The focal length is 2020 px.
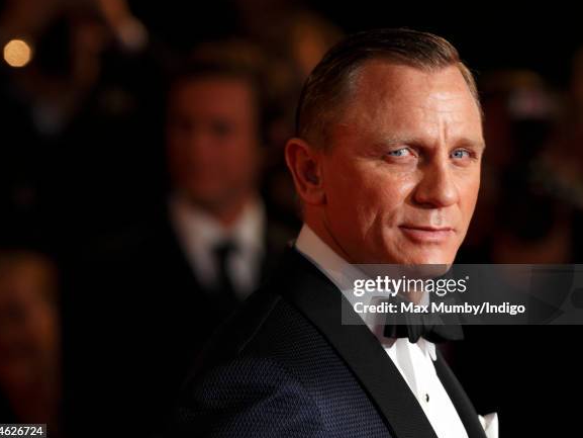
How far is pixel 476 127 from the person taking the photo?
140 inches

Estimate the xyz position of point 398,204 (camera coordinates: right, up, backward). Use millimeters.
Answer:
(181, 24, -3418)

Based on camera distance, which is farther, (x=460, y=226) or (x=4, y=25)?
(x=4, y=25)

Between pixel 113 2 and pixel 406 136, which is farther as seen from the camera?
pixel 113 2

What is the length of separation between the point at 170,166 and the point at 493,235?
5.14 feet

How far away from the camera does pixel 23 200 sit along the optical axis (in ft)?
23.0

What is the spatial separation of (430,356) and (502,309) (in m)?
0.67

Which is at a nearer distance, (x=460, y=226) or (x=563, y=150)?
(x=460, y=226)

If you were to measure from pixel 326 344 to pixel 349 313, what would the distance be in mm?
128

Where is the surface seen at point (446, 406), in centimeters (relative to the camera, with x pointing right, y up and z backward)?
(28, -34, -365)

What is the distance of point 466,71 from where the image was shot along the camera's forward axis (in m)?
3.68

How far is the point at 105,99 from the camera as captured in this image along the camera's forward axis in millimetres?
7576

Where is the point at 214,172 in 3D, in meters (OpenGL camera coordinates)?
(-0.29, 0.17, -7.58)

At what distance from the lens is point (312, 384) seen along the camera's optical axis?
320 cm

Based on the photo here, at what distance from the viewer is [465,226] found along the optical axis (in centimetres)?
356

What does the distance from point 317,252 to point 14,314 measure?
3.20m

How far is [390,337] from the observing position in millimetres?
3465

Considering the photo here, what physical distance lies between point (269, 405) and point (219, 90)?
4.67 meters

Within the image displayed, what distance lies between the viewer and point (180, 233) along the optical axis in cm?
731

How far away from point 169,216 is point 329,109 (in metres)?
3.85

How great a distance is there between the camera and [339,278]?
3571 millimetres
